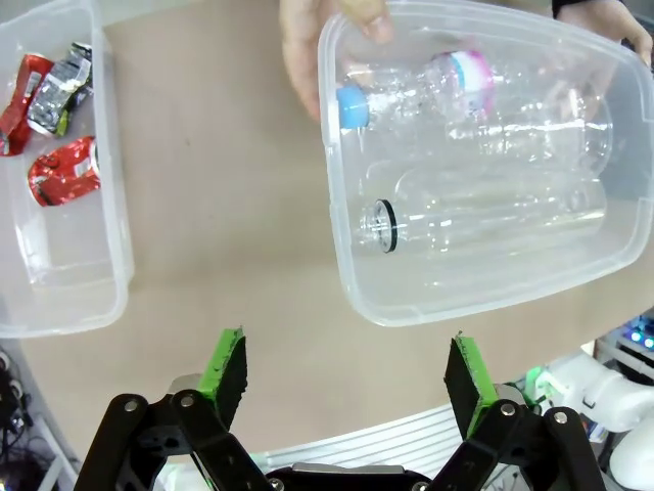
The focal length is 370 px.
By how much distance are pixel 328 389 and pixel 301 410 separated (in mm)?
49

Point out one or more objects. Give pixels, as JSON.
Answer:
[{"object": "bottles", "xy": [480, 142]}]

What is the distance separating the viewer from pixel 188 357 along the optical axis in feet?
1.416

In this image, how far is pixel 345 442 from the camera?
2.190ft

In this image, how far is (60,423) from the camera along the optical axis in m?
0.415

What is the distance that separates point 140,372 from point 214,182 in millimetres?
264

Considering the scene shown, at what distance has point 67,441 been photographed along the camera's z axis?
0.423 m

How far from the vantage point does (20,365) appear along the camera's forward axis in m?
1.188

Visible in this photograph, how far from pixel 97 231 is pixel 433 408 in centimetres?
52.8

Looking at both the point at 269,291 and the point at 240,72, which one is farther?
the point at 269,291

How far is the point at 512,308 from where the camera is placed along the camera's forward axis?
508mm

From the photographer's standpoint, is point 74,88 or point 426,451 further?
point 426,451

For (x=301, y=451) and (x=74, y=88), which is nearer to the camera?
(x=74, y=88)

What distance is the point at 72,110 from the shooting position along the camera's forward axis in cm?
33.1

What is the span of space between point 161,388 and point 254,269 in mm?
209

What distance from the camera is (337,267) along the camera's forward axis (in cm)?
44.1

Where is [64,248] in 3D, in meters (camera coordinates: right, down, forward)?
(-0.321, -0.004, 0.375)

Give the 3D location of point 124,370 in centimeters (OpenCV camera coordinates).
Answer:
(-26.7, 15.7, 42.0)
